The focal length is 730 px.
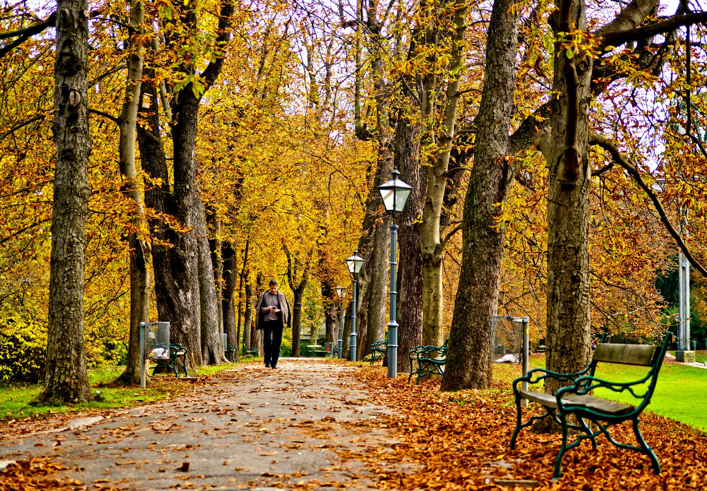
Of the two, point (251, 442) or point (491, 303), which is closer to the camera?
point (251, 442)

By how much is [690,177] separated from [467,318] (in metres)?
3.64

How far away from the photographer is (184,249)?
14.6 m

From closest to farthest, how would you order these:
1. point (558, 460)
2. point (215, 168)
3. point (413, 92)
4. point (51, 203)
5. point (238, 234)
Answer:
point (558, 460)
point (51, 203)
point (413, 92)
point (215, 168)
point (238, 234)

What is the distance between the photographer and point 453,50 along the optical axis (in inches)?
520

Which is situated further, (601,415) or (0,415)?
(0,415)

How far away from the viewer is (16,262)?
46.7 feet

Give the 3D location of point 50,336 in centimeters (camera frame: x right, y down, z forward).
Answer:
(-380, 114, 912)

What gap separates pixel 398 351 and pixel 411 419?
8.52 meters

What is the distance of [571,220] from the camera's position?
668 centimetres

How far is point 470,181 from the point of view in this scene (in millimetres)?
11055

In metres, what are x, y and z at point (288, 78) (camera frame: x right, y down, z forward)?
(-1.21, -3.09, 13.46)

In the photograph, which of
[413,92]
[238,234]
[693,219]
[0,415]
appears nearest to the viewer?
[0,415]

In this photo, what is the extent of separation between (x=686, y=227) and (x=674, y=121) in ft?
4.54

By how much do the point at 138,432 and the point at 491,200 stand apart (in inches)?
242

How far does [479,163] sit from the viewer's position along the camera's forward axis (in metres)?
10.9

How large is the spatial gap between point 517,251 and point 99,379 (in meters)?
8.58

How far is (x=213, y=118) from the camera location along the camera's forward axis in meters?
22.5

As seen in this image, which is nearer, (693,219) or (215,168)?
(693,219)

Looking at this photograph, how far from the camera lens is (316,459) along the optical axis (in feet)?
18.5

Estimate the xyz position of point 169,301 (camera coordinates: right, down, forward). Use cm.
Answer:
(-369, 113, 1462)

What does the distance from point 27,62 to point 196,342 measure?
20.8ft

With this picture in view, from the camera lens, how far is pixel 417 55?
40.5 feet
